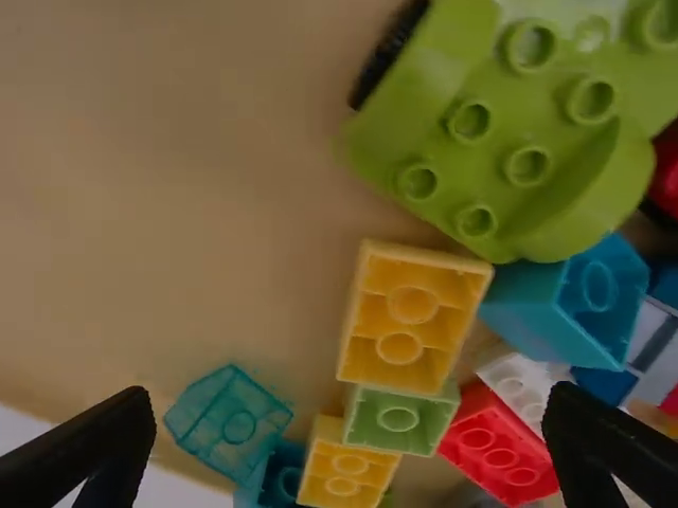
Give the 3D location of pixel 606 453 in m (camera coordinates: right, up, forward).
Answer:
(0.046, -0.035, 0.073)

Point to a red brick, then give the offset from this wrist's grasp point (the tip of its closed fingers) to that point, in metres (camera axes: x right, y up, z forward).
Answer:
(498, 445), offset (0.058, -0.038, 0.064)

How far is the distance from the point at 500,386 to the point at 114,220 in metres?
0.14

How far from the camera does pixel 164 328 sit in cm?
15.6

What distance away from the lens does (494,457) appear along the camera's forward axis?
0.542 ft

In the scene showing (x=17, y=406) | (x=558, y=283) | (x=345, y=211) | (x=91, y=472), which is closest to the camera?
(x=91, y=472)

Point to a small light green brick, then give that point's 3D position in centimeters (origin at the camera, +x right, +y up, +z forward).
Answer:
[399,418], at (1.8, -5.5, 14.0)

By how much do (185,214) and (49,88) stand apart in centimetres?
4.7

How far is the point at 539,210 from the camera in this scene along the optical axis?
0.09 meters

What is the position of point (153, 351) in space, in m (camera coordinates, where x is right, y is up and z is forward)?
(-0.078, -0.037, 0.164)

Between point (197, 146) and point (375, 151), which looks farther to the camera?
point (197, 146)

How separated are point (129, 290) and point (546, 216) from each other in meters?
0.14

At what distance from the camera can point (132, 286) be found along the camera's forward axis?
0.14 m

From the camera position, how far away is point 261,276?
13.8cm

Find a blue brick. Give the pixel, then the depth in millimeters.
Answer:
(572,302), 102 millimeters

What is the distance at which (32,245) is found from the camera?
0.455 ft

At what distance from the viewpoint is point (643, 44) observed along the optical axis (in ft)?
0.24

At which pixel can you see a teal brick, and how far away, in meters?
(229, 418), 0.160 meters

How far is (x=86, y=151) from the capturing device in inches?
4.65

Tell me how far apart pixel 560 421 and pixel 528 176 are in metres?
0.05

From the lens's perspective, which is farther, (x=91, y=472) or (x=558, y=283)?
(x=558, y=283)
